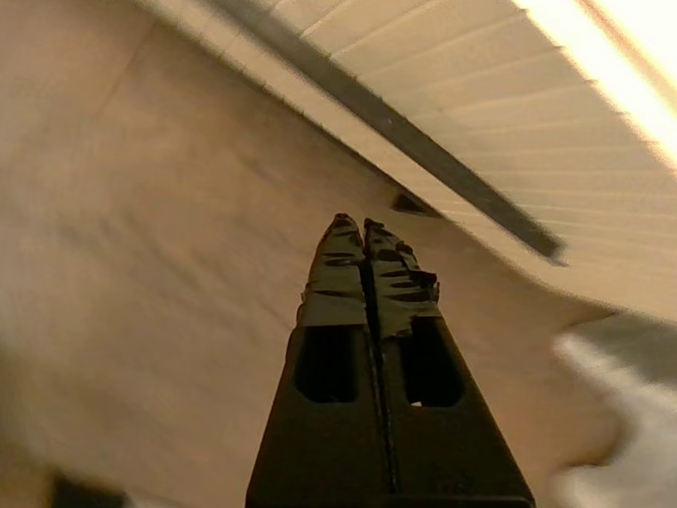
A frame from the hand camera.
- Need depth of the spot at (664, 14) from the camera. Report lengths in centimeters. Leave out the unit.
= 22.1
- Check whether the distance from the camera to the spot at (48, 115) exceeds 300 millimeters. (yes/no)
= yes
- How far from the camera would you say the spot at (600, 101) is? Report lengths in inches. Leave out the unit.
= 9.3
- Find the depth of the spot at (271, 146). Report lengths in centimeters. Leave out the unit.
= 58.8
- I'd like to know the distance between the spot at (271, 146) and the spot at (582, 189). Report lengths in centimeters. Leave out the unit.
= 35.5
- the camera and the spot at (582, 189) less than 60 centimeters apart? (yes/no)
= yes
